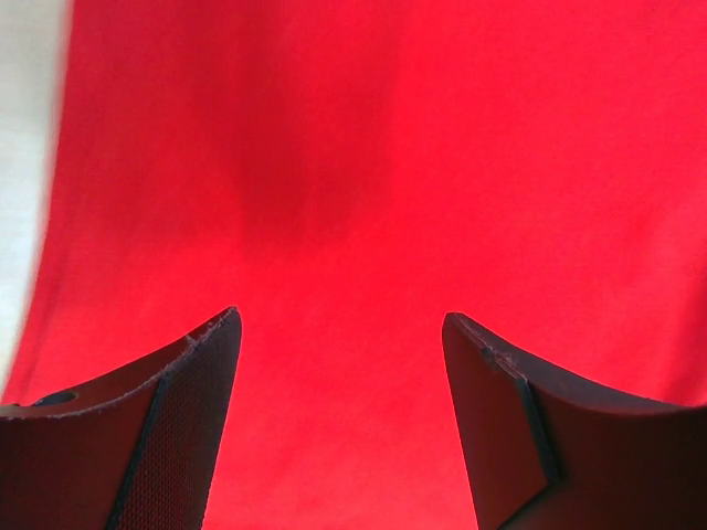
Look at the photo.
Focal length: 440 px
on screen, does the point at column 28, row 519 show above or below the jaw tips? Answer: Below.
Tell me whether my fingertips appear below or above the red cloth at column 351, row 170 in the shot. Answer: Below.
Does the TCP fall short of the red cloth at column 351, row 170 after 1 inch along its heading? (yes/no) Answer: Yes.
